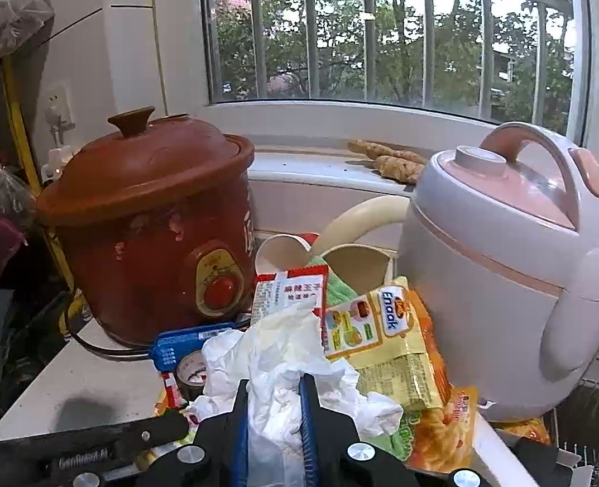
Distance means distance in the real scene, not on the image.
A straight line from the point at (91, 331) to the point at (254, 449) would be 14.5 in long.
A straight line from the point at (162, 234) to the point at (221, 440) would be 8.5 in long.
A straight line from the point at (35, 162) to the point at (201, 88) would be 14.9 in long.
